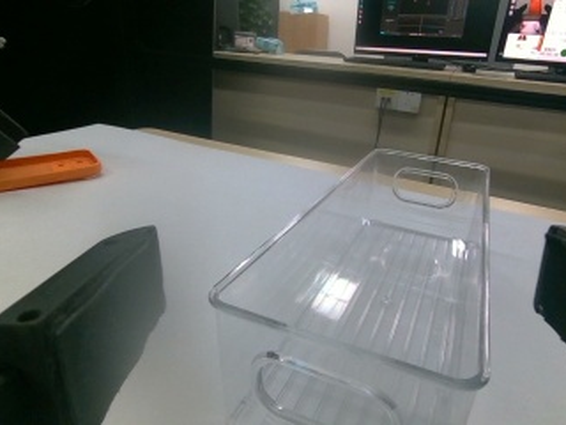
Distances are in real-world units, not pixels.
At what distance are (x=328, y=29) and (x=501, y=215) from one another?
2738 millimetres

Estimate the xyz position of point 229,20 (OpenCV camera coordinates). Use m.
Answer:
(-0.290, -1.048, 2.118)

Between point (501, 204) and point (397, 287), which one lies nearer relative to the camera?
point (397, 287)

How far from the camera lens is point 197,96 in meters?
1.473

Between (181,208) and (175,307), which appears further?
(181,208)

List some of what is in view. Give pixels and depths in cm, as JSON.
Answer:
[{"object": "orange case", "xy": [20, 174], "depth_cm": 45.3}, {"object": "empty bin", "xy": [398, 266], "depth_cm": 30.1}]

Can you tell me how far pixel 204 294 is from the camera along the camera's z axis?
0.267 metres

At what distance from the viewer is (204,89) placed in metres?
1.449

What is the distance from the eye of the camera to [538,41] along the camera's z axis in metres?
1.432

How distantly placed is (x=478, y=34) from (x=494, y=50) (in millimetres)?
95

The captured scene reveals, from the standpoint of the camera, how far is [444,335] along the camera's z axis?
0.756 feet

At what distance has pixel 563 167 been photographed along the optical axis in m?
1.299

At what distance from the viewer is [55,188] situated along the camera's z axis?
1.407 ft

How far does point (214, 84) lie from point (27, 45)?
79.2 centimetres

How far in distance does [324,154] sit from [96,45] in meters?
0.944

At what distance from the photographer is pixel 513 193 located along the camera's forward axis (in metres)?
1.408

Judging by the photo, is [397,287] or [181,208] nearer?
[397,287]

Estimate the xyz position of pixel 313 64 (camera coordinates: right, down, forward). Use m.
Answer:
(0.101, -0.475, 1.231)
